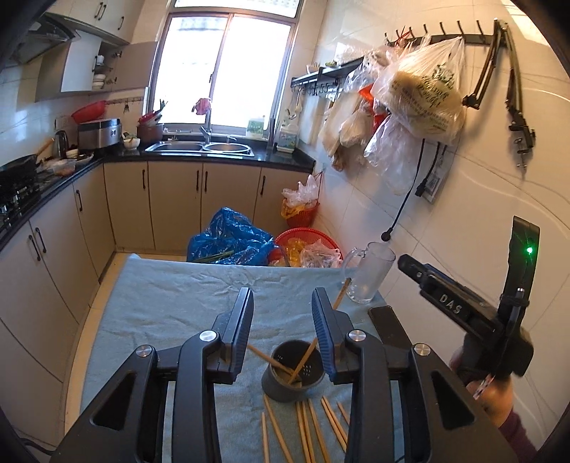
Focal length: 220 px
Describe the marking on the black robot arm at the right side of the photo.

The black arm has the word "ROBOTIS" printed on it in light lettering.

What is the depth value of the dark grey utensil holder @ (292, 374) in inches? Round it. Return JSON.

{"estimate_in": 11}

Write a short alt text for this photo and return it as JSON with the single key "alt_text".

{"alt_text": "Black robot gripper fingers over a blue-grey covered table with a dark utensil holder and wooden sticks, in a kitchen with a bright window."}

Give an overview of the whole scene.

A robot's black gripper fingers reach over a table with a blue-grey cover, where a dark cup-shaped holder and several wooden sticks sit near a clear pitcher. Behind the table is a kitchen with beige cabinets, a dark countertop and a sink under a bright window. Plastic bags hang from a rack on the tiled wall at the right, above another black robot arm.

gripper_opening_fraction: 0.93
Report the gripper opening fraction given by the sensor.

The gripper opening fraction is 0.93.

